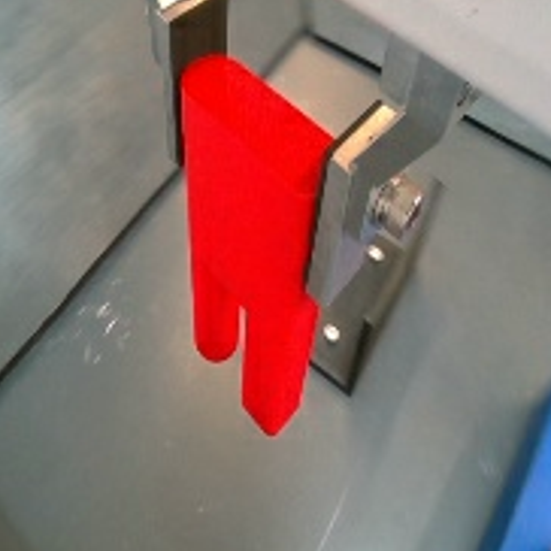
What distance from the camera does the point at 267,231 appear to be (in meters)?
0.134

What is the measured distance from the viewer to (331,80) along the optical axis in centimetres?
55.1

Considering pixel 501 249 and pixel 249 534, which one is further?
pixel 501 249

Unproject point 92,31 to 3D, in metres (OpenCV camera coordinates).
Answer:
(-0.163, -0.163, 0.412)

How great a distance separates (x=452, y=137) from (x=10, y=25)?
42.7 cm

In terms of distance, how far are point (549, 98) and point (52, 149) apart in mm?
392

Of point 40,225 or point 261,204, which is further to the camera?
point 40,225

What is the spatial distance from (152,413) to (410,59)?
29.9 centimetres

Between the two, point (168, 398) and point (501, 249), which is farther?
point (501, 249)

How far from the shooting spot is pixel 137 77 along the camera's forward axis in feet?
1.437

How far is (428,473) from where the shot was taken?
0.344 meters

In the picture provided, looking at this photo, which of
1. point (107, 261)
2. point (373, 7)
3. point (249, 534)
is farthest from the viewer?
point (107, 261)

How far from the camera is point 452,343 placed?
1.300 ft

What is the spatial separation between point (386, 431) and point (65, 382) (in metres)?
0.247

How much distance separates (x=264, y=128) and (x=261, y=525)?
0.805 ft

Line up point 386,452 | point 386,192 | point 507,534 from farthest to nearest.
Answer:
1. point 386,452
2. point 507,534
3. point 386,192

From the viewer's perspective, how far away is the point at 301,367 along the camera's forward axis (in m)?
0.177

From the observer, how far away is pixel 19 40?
373 mm

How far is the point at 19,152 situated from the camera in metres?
0.366

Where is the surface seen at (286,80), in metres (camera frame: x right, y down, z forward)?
(0.011, -0.166, 0.548)

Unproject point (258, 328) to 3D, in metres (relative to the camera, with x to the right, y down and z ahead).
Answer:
(-0.006, 0.014, 0.162)

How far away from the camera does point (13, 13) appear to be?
0.370 metres

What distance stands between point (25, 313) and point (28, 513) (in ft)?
0.387
